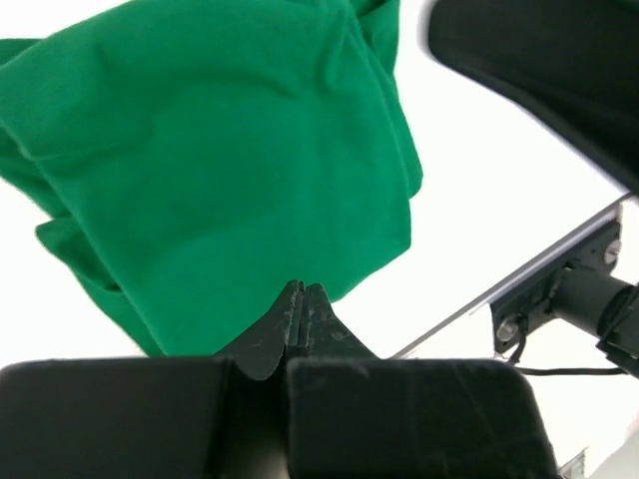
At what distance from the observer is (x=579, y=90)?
0.216 ft

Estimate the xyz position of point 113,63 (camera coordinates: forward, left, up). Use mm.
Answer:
(147, 79, 69)

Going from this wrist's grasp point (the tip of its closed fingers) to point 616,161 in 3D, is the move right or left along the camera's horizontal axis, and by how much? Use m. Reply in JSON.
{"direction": "right", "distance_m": 0.053}

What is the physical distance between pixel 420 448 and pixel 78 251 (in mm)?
190

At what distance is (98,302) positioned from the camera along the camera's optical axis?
0.670 ft

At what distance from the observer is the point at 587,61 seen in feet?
0.207

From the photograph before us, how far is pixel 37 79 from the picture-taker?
0.139 meters

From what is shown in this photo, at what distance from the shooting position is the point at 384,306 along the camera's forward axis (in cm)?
31.8

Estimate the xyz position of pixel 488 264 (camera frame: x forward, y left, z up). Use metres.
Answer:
(0.363, -0.155, -0.018)

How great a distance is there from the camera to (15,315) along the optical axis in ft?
0.640

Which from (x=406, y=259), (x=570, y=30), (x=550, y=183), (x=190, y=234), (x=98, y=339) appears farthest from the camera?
(x=550, y=183)

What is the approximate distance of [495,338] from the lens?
407 mm

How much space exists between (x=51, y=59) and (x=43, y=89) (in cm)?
1.1

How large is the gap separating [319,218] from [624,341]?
0.311 metres

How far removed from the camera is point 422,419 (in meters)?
0.031

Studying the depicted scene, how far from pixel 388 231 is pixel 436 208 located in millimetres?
72

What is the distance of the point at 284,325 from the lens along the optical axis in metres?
0.099

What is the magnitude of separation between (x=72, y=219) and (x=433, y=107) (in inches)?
8.95

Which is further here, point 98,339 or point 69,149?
point 98,339

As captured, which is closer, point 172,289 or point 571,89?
point 571,89

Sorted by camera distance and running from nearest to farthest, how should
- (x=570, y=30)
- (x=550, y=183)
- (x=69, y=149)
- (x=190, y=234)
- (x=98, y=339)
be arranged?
(x=570, y=30) → (x=69, y=149) → (x=190, y=234) → (x=98, y=339) → (x=550, y=183)

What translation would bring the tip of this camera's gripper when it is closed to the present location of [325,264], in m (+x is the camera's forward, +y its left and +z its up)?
(0.080, -0.008, 0.005)

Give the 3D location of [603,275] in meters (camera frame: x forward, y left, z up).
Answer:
(0.390, -0.284, -0.031)

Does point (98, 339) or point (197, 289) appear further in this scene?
point (98, 339)

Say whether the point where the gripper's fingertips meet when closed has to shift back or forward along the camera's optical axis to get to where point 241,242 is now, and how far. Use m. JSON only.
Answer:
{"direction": "forward", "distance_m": 0.047}

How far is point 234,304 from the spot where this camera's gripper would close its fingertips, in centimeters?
6.8

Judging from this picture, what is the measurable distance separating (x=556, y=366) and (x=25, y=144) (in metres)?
0.598
